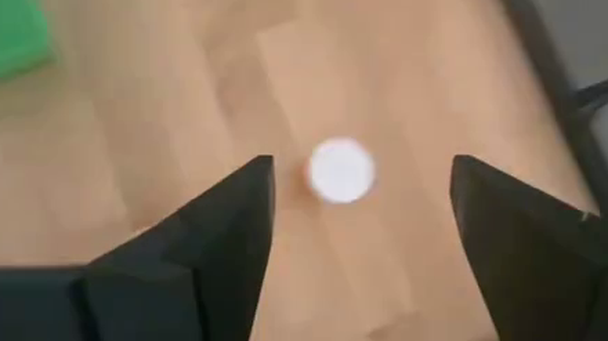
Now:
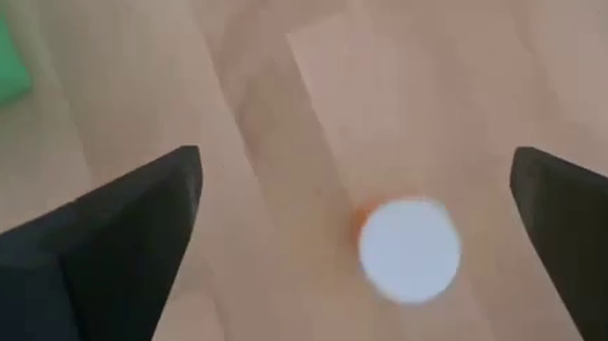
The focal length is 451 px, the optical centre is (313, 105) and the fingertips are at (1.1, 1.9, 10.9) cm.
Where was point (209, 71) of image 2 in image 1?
[196, 55]
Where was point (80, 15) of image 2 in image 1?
[94, 5]
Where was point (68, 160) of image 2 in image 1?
[81, 117]
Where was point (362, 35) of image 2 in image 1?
[312, 38]
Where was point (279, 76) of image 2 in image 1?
[250, 63]
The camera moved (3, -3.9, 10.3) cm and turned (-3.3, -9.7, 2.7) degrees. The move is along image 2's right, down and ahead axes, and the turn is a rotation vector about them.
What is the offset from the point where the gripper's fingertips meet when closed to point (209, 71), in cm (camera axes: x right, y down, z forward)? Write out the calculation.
Same point in image 1: (196, 55)
Lens distortion: small
With the camera's turn undone = (196, 55) rotated by (3.3, 9.7, -2.7) degrees = (271, 34)
Parallax in x = 271 - 209 = 62 px
Pixels from centre = 271 - 313 = -42 px
Depth = (focal length * move right - pixels from centre * move ahead) / parallax = (451 * 3 - (-42) * 10.3) / 62 = (1353 - (-432.6)) / 62 = 1785.6 / 62 = 28.8 cm
Right of the camera = (x - centre x) * depth / focal length = (209 - 313) * 28.8 / 451 = -6.6 cm
Down from the camera = (y - centre y) * depth / focal length = (71 - 105) * 28.8 / 451 = -2.2 cm
Offset = (right, down, depth) - fingertips = (-6.6, -2.2, 28.8) - (1.1, 1.9, 10.9) = (-7.7, -4.1, 17.9) cm
Is that point where the fingertips would close? no
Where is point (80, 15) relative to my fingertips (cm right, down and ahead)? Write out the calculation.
Same point in image 1: (94, 5)
Lens distortion: small
With the camera's turn undone = (94, 5) rotated by (3.3, 9.7, -2.7) degrees = (175, -7)
Parallax in x = 175 - 80 = 95 px
Pixels from centre = 175 - 313 = -138 px
Depth = (focal length * move right - pixels from centre * move ahead) / parallax = (451 * 3 - (-138) * 10.3) / 95 = (1353 - (-1421.4)) / 95 = 2774.4 / 95 = 29.2 cm
Right of the camera = (x - centre x) * depth / focal length = (80 - 313) * 29.2 / 451 = -15.1 cm
Down from the camera = (y - centre y) * depth / focal length = (15 - 105) * 29.2 / 451 = -5.8 cm
Offset = (right, down, depth) - fingertips = (-15.1, -5.8, 29.2) - (1.1, 1.9, 10.9) = (-16.2, -7.7, 18.3) cm
Is that point where the fingertips would close? no
